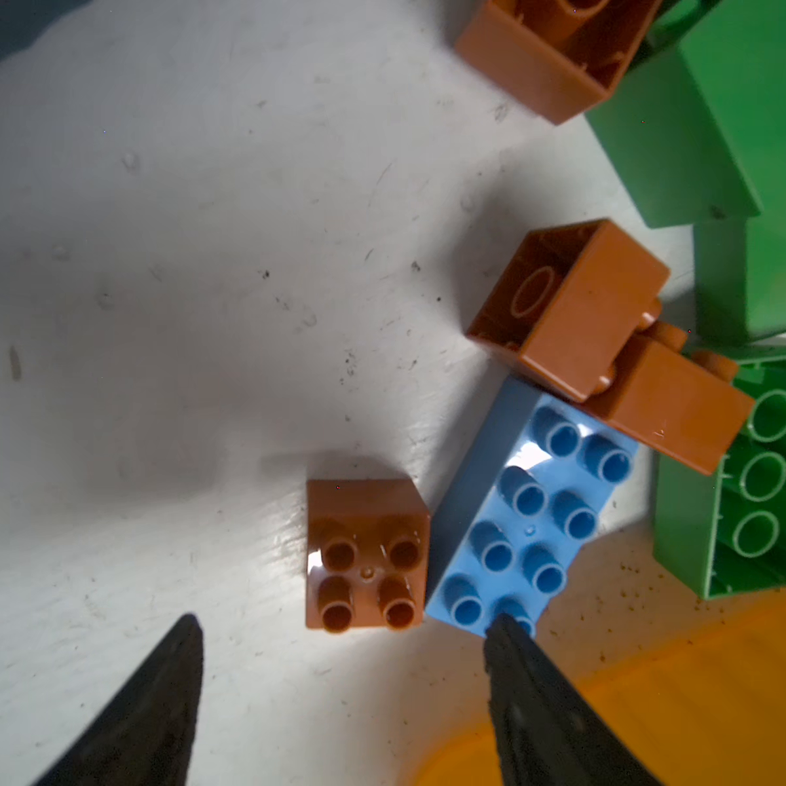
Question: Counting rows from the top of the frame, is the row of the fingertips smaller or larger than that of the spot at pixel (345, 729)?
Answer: Smaller

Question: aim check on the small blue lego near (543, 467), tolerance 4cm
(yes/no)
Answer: No

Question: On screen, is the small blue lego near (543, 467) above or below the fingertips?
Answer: Above

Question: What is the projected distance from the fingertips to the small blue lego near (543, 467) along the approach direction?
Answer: Roughly 0.031m

